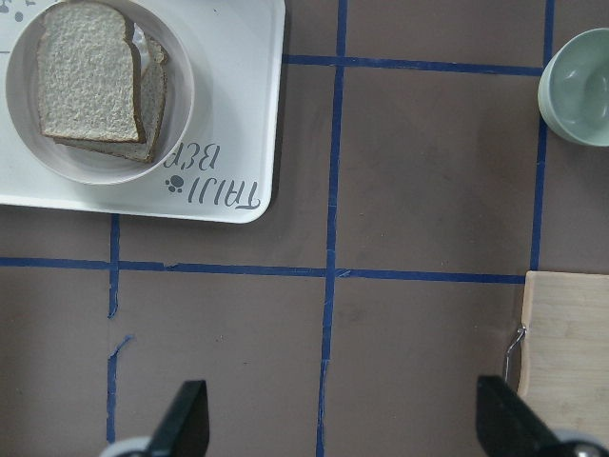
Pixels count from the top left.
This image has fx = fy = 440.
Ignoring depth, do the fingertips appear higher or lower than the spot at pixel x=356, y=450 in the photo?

Higher

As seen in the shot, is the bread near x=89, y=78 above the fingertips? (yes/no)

Yes

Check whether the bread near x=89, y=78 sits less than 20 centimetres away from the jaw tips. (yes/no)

No

